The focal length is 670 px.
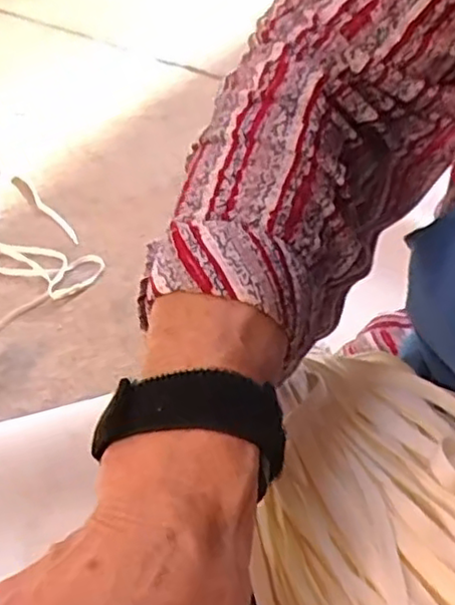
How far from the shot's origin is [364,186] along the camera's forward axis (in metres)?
0.30

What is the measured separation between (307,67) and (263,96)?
1.9 cm

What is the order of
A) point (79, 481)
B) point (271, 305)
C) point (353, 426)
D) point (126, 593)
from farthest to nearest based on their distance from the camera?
point (79, 481) → point (353, 426) → point (271, 305) → point (126, 593)

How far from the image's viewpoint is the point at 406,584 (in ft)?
0.83

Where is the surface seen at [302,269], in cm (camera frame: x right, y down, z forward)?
(2.7, -1.0, 25.1)

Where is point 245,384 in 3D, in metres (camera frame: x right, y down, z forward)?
(0.006, 0.028, 0.216)

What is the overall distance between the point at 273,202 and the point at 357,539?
5.44 inches

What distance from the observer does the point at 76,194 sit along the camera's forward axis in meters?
1.21

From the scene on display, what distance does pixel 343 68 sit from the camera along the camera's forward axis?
0.27m

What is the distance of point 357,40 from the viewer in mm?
268

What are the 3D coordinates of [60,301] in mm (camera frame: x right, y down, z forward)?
(-247, 5, 998)

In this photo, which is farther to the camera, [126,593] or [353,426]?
[353,426]

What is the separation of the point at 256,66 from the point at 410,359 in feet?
0.55

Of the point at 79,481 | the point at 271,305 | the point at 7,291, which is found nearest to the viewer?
the point at 271,305

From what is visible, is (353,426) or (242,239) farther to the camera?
(353,426)

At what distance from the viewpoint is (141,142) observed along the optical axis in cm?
133.5

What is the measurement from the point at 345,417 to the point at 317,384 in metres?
0.02

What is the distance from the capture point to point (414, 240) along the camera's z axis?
34.4 centimetres

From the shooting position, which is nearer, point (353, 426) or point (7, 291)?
point (353, 426)

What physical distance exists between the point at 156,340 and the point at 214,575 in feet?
0.28

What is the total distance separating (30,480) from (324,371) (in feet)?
1.55

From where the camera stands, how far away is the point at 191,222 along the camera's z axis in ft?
0.83

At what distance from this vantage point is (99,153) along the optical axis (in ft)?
4.32
